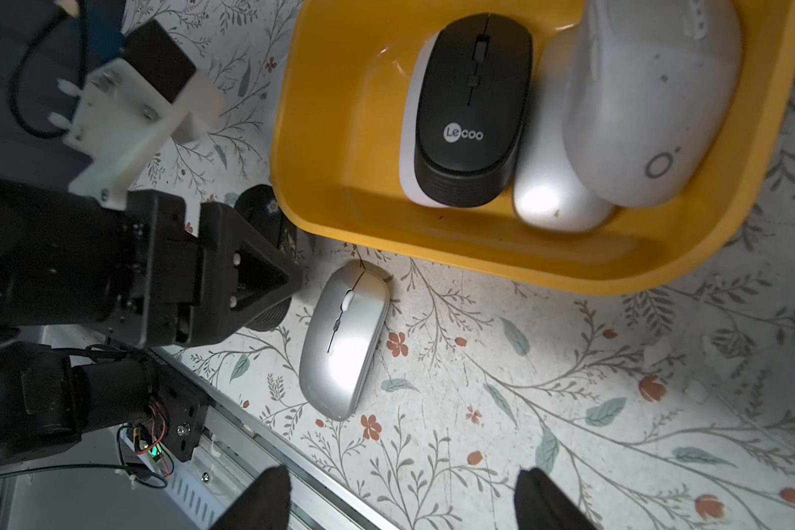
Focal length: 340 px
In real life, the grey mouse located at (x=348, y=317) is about 11 centimeters long.
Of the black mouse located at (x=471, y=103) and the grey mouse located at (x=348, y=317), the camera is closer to the black mouse.
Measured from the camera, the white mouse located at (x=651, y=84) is 13 centimeters away.
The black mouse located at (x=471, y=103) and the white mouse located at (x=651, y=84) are 8 centimeters apart.
